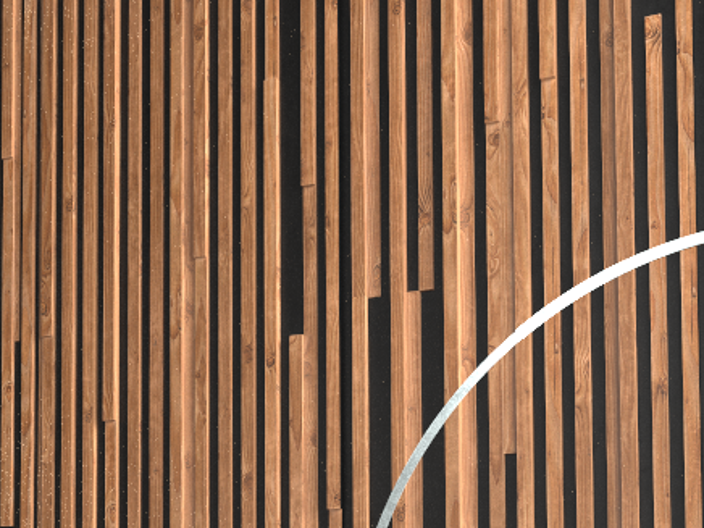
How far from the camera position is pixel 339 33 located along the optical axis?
4.81 m

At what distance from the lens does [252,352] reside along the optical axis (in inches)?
182

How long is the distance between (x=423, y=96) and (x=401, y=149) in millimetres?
176

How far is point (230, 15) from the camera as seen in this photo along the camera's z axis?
16.3 ft

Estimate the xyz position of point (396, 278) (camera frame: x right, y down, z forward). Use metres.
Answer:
(0.13, 0.05, 4.50)

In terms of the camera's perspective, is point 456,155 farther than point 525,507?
Yes

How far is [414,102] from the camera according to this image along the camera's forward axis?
467 centimetres

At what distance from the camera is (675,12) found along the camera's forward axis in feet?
14.6

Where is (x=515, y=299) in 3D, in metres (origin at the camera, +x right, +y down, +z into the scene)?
(0.48, 0.11, 4.36)

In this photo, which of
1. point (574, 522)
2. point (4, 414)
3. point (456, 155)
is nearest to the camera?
point (574, 522)

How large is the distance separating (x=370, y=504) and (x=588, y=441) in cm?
68

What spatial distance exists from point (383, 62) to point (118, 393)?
1351 mm

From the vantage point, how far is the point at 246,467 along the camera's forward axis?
14.8ft

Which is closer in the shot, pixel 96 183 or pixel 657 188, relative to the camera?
pixel 657 188

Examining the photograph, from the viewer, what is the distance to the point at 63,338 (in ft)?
16.0

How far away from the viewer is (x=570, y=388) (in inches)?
168

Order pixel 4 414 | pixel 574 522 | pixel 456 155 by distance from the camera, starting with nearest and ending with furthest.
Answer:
1. pixel 574 522
2. pixel 456 155
3. pixel 4 414

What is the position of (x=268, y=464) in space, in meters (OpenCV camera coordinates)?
(-0.26, 0.62, 4.49)

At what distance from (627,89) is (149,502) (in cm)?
192

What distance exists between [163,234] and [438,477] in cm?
129

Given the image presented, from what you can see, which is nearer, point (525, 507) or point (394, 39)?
point (525, 507)

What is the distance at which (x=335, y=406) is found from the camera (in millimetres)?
4463

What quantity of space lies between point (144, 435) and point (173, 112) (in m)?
1.08
